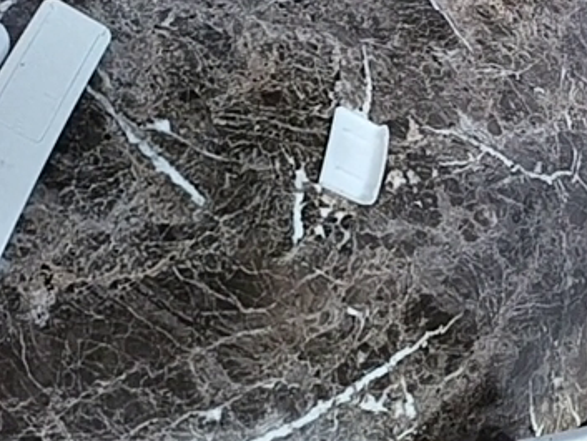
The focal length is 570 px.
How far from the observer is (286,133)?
0.297 meters

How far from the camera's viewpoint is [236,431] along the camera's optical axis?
0.266m

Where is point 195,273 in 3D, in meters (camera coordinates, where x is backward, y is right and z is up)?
(-0.263, -0.045, -0.025)

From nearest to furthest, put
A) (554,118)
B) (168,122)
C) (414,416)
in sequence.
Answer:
(168,122) < (414,416) < (554,118)

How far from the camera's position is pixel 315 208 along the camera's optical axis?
302mm

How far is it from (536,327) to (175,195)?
28.8 centimetres

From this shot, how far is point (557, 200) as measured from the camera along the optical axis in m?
0.429

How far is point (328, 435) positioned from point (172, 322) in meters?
0.108

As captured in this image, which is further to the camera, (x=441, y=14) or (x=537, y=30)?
(x=537, y=30)

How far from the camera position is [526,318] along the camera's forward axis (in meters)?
0.391

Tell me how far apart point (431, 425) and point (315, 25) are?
25.0 centimetres

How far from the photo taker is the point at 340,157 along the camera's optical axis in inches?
12.25

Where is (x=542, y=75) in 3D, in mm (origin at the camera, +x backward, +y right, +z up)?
(-440, 212, 117)

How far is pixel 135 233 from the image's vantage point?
9.83 inches

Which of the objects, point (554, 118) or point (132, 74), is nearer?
point (132, 74)

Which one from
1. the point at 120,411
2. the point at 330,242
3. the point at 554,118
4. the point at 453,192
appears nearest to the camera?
the point at 120,411

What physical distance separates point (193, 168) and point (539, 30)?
34.9cm

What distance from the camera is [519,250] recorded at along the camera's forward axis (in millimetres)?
393

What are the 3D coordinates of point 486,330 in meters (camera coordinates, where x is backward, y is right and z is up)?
(-0.367, 0.130, -0.075)

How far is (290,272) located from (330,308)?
0.031m

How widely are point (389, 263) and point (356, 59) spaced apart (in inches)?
4.79

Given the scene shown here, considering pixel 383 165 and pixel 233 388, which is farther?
pixel 383 165

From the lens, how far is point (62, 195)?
234 mm
